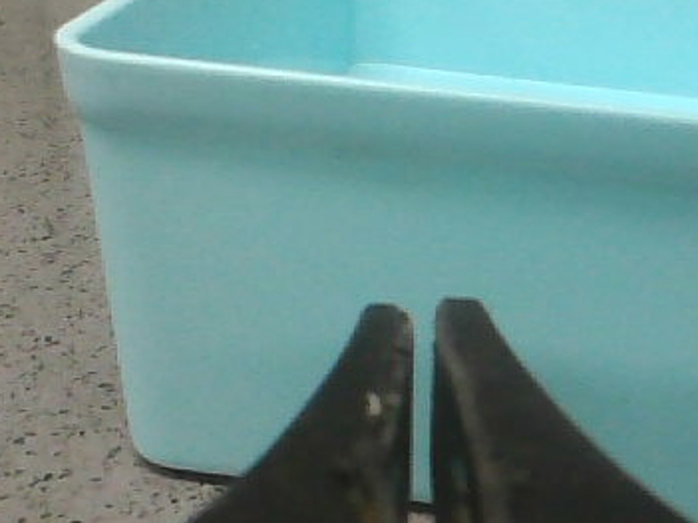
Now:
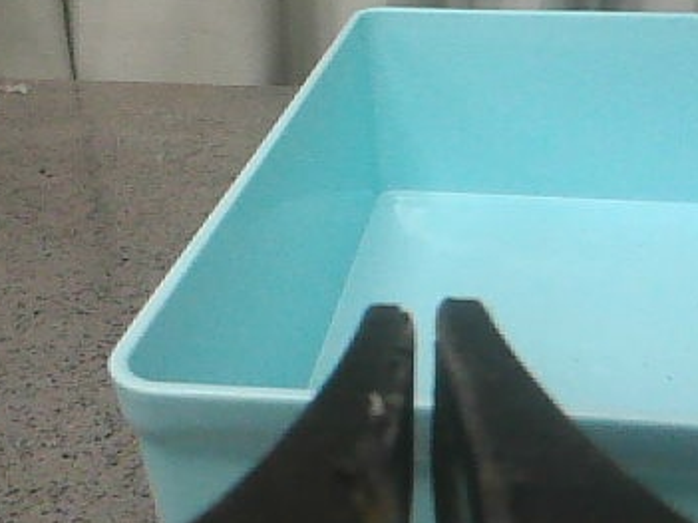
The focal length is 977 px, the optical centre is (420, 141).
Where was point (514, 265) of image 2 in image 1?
hidden
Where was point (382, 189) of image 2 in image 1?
[357, 60]
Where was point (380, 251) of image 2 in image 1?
hidden
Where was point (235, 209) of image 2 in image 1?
out of view
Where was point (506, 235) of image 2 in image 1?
hidden
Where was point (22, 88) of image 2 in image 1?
out of view
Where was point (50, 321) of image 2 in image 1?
out of view
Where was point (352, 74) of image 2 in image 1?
out of view
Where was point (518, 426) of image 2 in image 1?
on the gripper
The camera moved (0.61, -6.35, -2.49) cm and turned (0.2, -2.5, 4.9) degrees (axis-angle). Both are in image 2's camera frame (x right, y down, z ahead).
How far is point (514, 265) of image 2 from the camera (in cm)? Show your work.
Same point in image 1: hidden, so can't triangulate
Depth by eye ≈ 44.6 cm
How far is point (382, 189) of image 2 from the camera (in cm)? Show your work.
Same point in image 1: (357, 60)
Lens distortion: small
Corrected for the turn = (357, 60) rotated by (-0.2, 2.5, -4.9) degrees = (393, 67)
Disparity in y = 67 - 189 = -122 px
Pixels from centre = 67 - 141 = -74 px
Depth = (focal length * move down - pixels from centre * move ahead) / disparity = (977 * (-6.35) - (-74) * (-2.49)) / (-122) = (-6203.95 - 184.26) / (-122) = -6388.21 / (-122) = 52.4 cm
